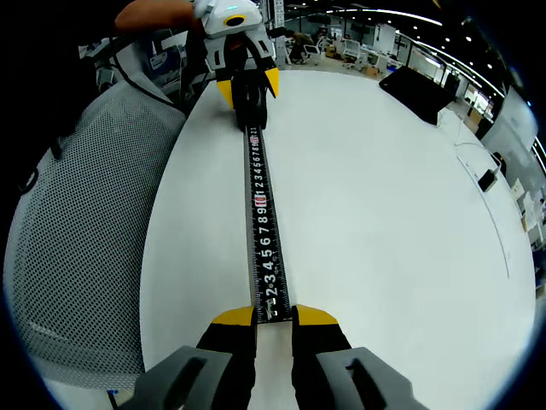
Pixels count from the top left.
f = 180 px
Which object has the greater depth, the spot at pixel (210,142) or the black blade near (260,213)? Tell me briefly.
Farther: the spot at pixel (210,142)
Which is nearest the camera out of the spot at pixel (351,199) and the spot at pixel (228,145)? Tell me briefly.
The spot at pixel (351,199) is nearer the lens.
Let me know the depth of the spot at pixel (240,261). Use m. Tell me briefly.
Around 0.147 m.
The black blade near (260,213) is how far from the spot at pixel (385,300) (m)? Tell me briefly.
Just about 0.137 m.
